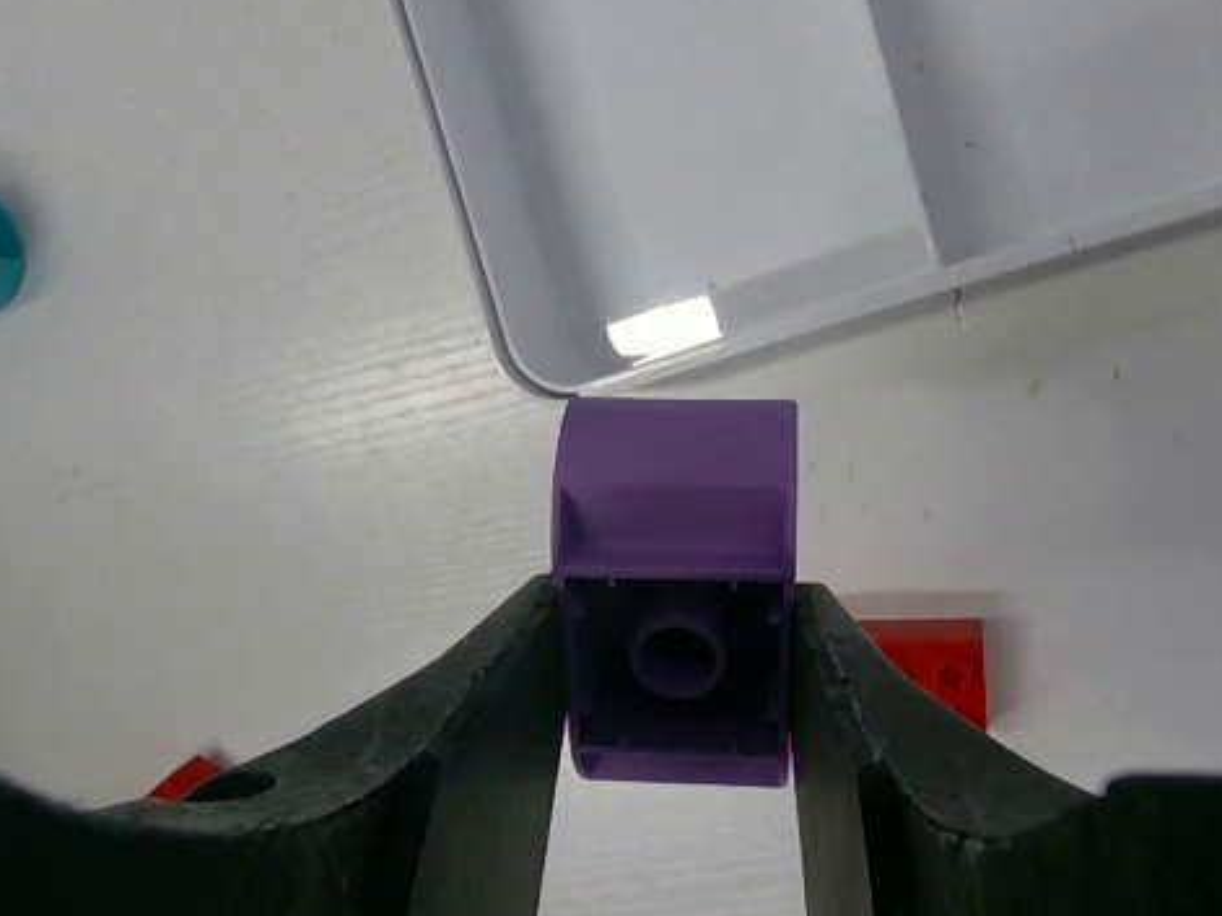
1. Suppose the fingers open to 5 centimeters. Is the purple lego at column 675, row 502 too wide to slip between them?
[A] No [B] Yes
[A]
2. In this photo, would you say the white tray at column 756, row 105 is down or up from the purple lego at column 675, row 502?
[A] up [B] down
[A]
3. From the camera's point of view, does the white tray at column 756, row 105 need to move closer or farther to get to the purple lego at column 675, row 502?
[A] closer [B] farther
[A]
